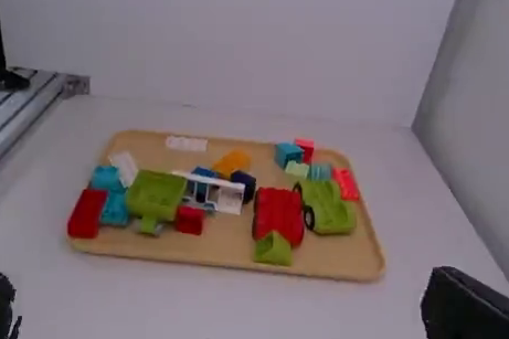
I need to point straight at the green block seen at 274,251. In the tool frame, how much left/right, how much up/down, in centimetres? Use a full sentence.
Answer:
Aligning the claw with the green block seen at 274,251 in the tool frame takes 6.1 cm to the right and 25.7 cm down.
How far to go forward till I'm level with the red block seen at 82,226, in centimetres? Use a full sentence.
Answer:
The fingertips would draw level with the red block seen at 82,226 after a forward move of 33.3 cm.
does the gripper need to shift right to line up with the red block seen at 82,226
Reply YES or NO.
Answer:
NO.
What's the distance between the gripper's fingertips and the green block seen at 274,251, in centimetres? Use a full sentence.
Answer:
The gap between the jaw tips and the green block seen at 274,251 is about 40.8 cm.
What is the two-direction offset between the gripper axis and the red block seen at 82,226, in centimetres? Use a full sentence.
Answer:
The in-plane displacement from the gripper axis to the red block seen at 82,226 amounts to 15.9 cm to the left and 24.1 cm down.
